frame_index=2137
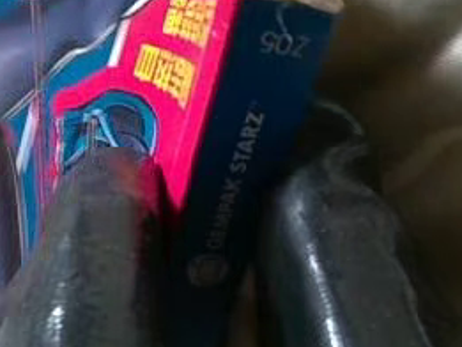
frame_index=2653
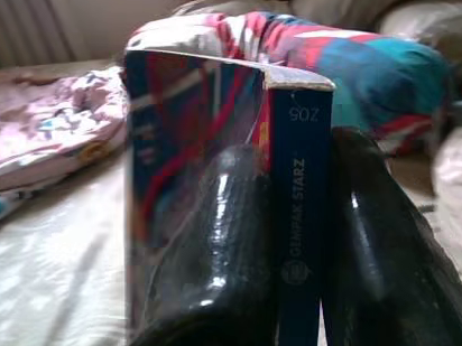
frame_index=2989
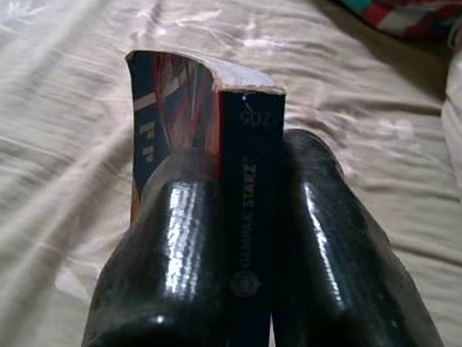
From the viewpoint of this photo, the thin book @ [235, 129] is 7.4 cm away.
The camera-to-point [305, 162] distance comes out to 8.2 cm.
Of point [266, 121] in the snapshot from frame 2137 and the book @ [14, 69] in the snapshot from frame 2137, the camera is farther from the book @ [14, 69] in the snapshot from frame 2137.
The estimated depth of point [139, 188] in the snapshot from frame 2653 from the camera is 18.2 cm.
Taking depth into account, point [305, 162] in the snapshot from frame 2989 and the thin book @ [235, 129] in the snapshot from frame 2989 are 1.5 cm apart.
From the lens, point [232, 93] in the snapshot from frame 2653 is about 14.0 cm away.
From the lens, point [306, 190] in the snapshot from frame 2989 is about 7.5 cm away.
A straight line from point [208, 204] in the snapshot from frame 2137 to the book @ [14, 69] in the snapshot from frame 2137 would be 8.5 cm long.
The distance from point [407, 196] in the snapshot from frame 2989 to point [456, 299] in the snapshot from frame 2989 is 11.3 cm.
